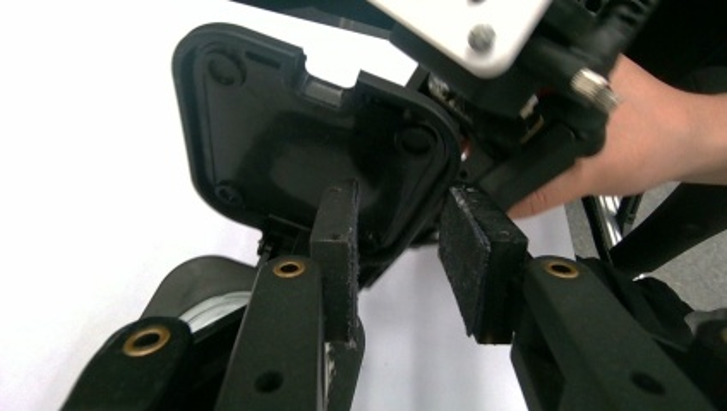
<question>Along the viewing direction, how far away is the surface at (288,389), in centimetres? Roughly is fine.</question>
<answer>5 centimetres</answer>
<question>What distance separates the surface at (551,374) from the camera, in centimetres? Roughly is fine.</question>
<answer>7 centimetres</answer>
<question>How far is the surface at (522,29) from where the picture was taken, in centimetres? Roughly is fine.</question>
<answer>8 centimetres</answer>
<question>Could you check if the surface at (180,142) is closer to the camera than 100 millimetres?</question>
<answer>no</answer>
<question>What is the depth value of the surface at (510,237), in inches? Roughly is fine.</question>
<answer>3 inches</answer>
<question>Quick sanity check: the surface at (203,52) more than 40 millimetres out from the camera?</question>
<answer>yes</answer>
